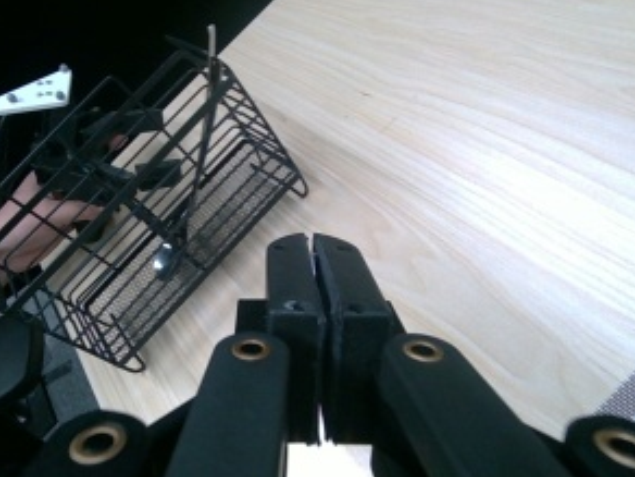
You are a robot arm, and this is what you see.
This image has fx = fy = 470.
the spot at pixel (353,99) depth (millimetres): 428
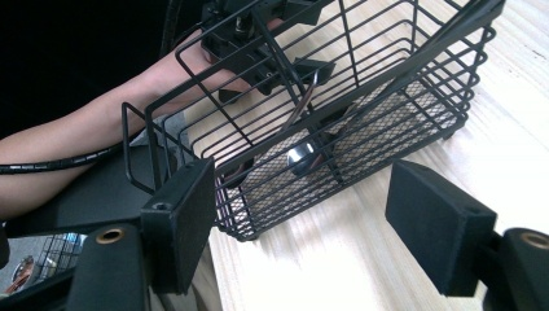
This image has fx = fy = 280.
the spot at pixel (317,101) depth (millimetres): 313
